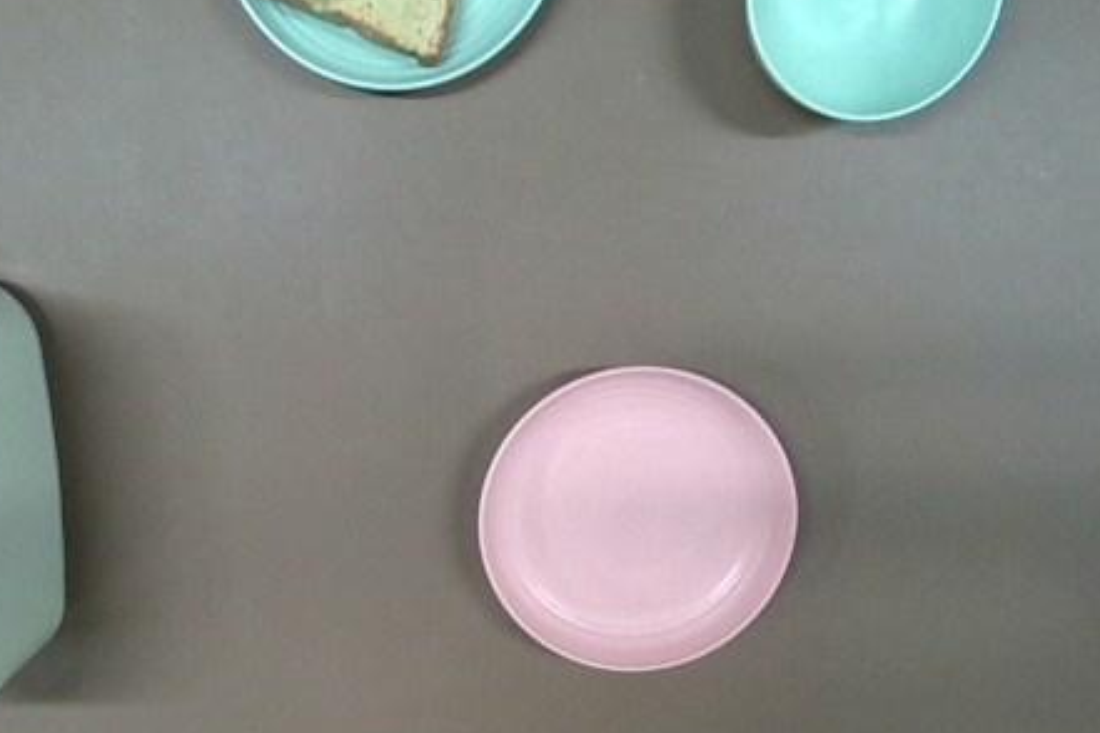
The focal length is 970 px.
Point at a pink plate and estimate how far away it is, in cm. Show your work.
Location: (637, 499)
Opposite edges: (480, 518), (794, 518)
Span in the image = 794 − 480 = 314 px
Actual span ≈ 19.9 cm
Distance from the camera = focal length × actual span / span in the image = 970 × 19.9 / 314 = 61.5 cm
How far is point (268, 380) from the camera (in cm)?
61.5
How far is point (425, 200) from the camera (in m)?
0.590
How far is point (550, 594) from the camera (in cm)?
63.3
